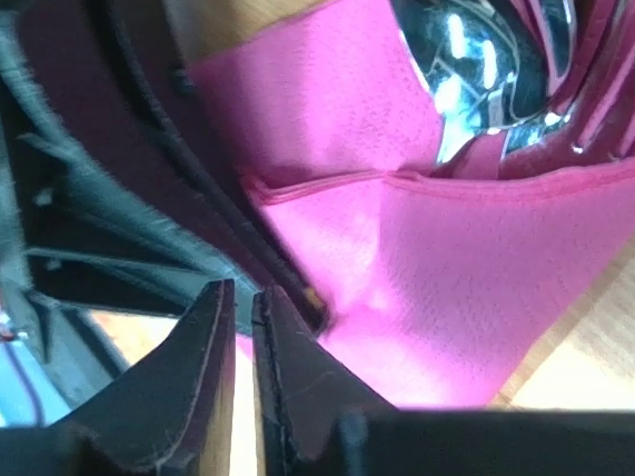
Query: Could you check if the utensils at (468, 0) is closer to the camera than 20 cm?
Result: yes
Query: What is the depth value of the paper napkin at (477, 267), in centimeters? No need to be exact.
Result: 15 cm.
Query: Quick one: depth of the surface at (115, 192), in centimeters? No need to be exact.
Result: Its depth is about 15 cm.
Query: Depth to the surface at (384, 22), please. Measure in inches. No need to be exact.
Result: I'd say 5 in.
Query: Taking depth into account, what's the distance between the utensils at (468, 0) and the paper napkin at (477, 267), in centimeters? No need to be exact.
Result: It's about 6 cm.
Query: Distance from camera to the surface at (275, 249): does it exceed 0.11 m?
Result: yes
